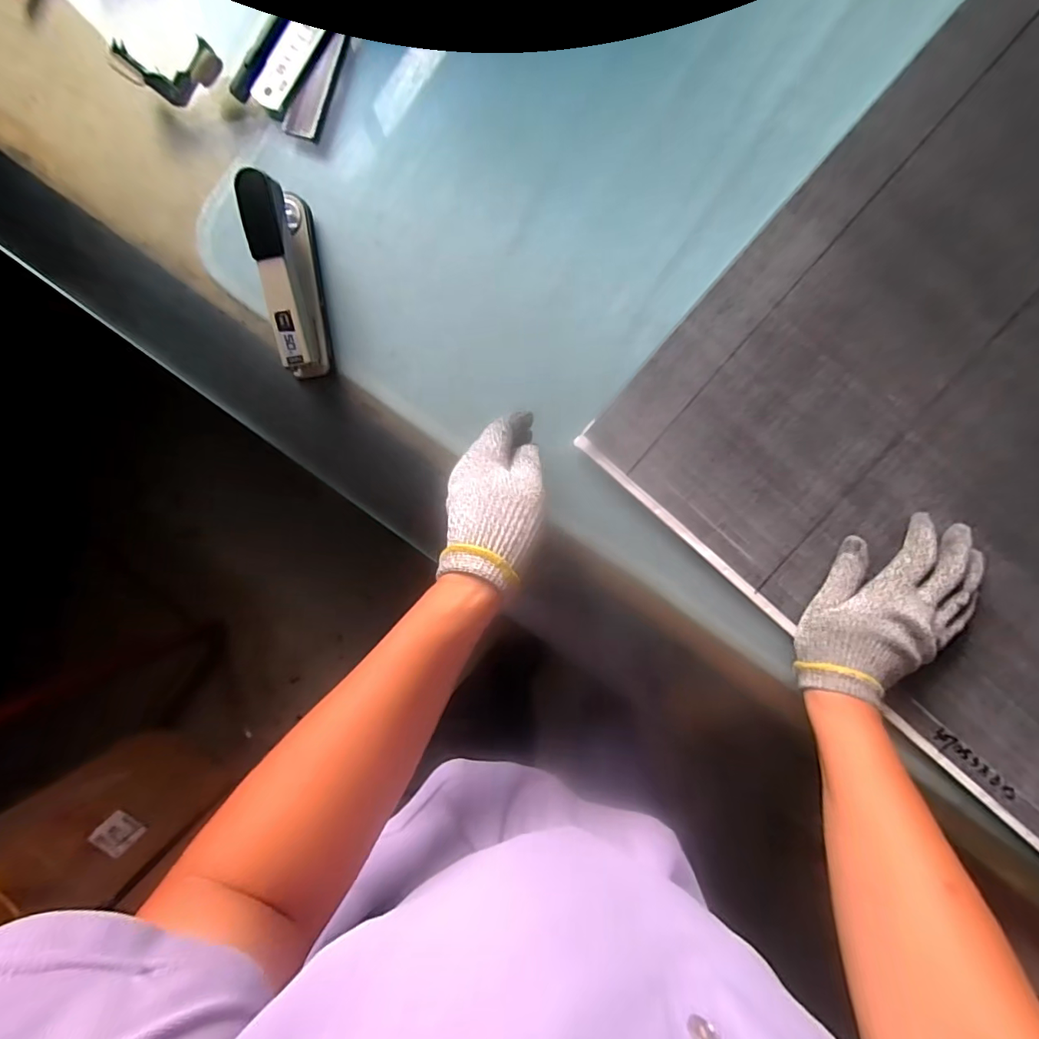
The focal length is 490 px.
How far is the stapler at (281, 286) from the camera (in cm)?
40.2
